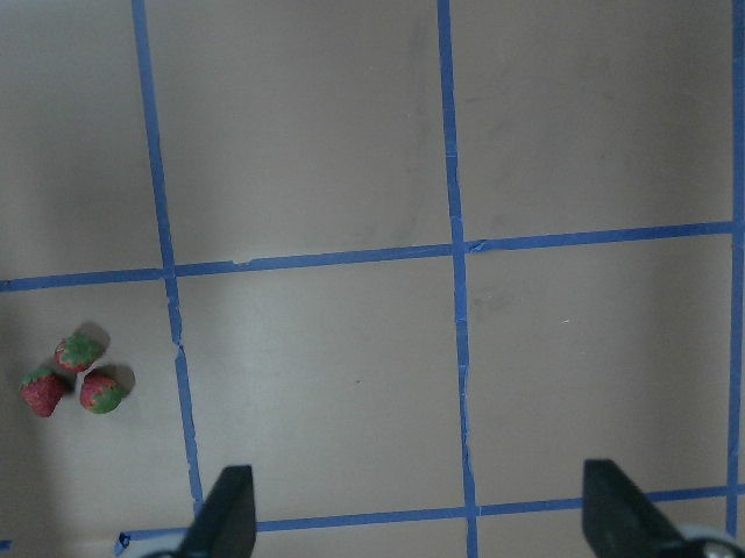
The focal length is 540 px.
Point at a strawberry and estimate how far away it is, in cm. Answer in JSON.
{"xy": [42, 386], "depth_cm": 44.4}
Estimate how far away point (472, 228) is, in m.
0.45
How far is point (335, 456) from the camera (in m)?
0.48
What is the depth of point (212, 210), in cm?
45.1
